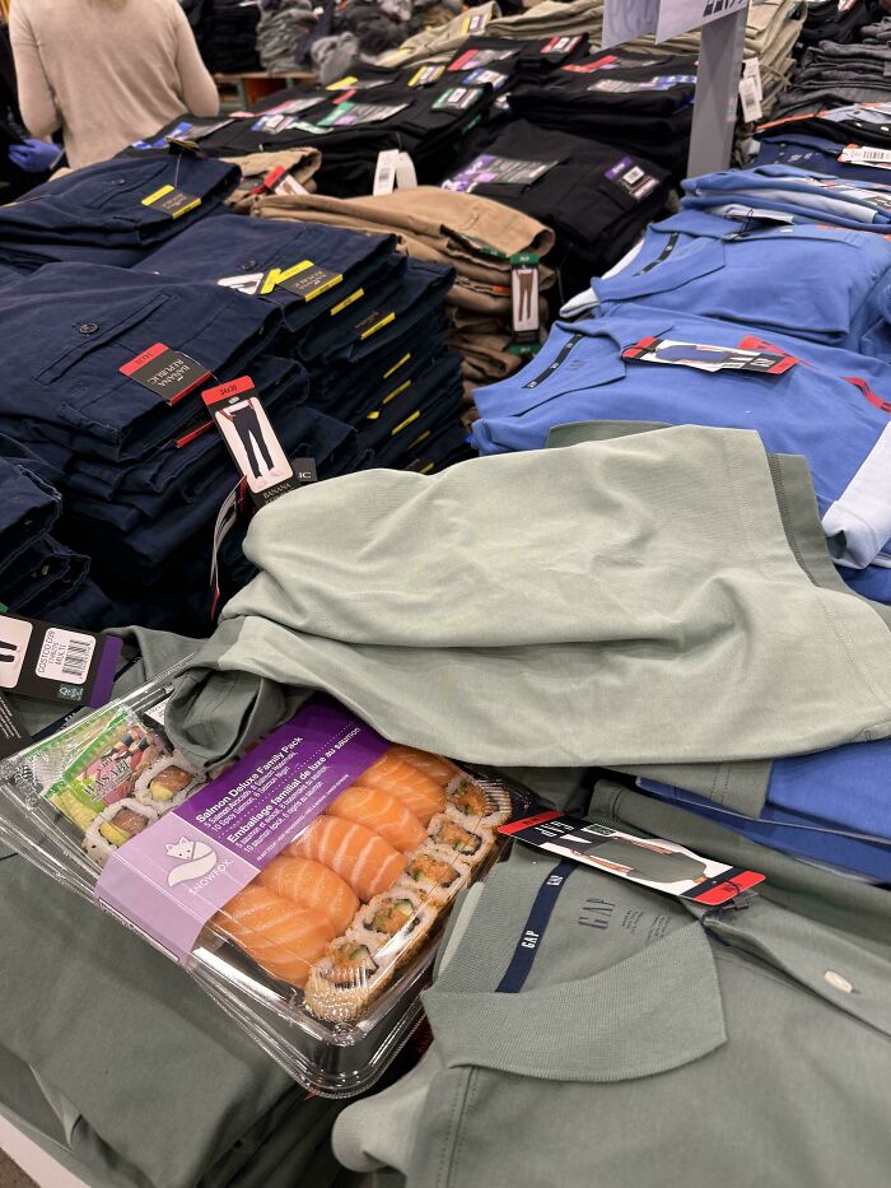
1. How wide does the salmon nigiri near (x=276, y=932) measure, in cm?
3.5
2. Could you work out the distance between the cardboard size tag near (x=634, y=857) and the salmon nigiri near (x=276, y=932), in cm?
18.4
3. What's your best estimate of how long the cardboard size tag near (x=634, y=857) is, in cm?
13.2
